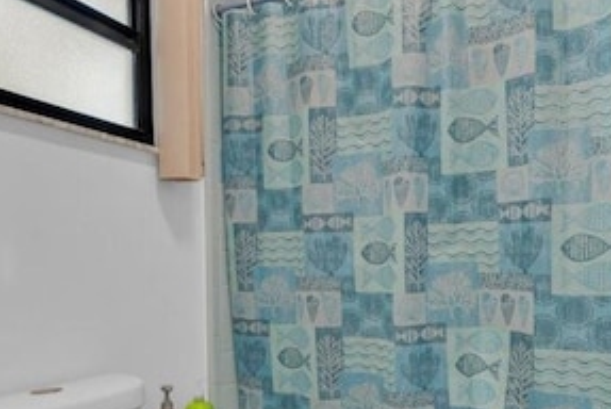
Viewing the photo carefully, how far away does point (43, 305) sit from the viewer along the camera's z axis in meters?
1.19

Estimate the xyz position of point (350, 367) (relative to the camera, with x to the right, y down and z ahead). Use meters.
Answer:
(0.13, 0.48, 1.48)

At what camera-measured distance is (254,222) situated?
1680 millimetres

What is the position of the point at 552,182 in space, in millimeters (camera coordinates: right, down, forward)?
(603, -47, 1260)

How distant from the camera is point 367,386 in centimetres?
146

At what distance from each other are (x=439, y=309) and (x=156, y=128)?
0.94 m

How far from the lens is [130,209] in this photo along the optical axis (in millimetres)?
1440

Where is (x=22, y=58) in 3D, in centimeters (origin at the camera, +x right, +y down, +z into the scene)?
(-64, -32, 135)

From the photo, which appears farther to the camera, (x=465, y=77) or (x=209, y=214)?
(x=209, y=214)

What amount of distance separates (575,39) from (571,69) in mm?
70

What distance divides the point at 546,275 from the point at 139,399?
3.23ft

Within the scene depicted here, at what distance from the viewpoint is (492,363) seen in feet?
4.20

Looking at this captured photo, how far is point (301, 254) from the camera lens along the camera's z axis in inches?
62.9

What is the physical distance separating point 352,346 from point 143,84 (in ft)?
3.12

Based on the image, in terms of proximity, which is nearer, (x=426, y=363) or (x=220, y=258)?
(x=426, y=363)

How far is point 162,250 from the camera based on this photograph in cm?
152

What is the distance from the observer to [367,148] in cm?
153

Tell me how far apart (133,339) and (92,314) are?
0.14 m

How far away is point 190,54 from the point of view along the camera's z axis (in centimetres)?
155

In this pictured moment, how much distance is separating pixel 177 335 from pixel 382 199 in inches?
27.7
